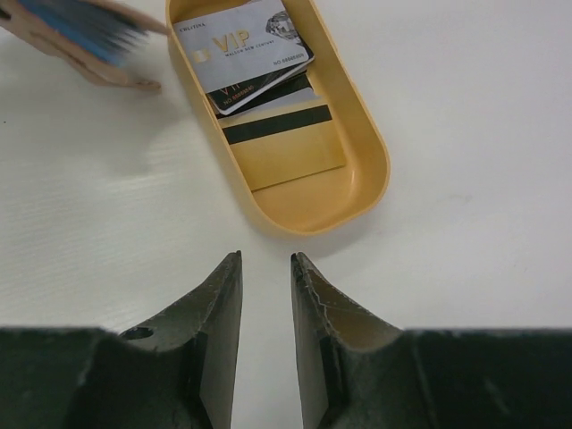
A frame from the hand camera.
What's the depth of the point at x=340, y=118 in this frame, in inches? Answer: 11.3 in.
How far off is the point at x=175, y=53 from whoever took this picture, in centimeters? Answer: 24.6 cm.
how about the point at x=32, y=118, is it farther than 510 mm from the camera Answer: No.
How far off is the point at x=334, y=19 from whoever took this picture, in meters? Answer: 0.317 m.
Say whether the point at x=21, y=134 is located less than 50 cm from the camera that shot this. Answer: Yes.
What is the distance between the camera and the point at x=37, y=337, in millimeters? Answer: 33 mm.
